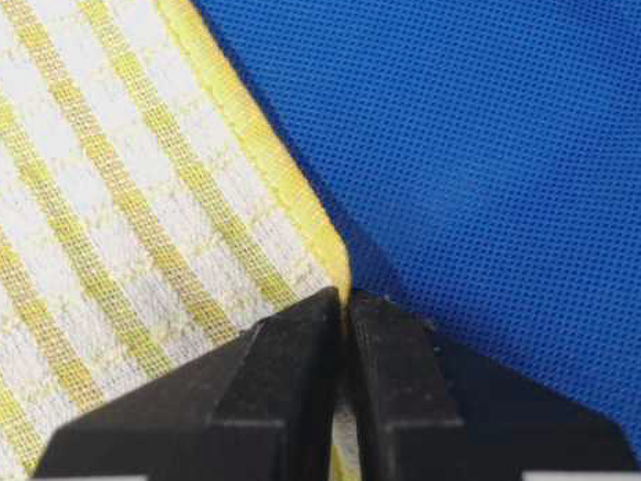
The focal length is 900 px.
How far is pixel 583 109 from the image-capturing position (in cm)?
15.9

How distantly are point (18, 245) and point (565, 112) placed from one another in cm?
10.0

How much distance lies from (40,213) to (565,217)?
9.4cm

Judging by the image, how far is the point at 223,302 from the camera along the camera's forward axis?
16.2 centimetres

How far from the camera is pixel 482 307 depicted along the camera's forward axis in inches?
6.00

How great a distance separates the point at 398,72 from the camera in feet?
0.523

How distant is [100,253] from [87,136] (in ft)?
0.072

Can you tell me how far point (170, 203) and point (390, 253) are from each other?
0.136 feet

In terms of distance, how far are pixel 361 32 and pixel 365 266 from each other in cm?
4.2

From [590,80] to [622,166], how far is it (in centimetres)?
1.6

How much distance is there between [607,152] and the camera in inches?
6.20

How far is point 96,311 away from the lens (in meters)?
0.161

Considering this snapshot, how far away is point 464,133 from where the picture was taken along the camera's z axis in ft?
0.517

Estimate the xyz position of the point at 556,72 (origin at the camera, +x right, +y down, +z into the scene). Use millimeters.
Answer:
(42, -30, 160)

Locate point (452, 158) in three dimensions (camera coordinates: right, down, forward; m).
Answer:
(0.023, -0.014, 0.157)

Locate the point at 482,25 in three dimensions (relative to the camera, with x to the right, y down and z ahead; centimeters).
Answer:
(2.9, -3.8, 16.1)

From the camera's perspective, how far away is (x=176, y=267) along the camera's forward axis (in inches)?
6.41

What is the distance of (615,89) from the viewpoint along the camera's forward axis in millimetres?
160
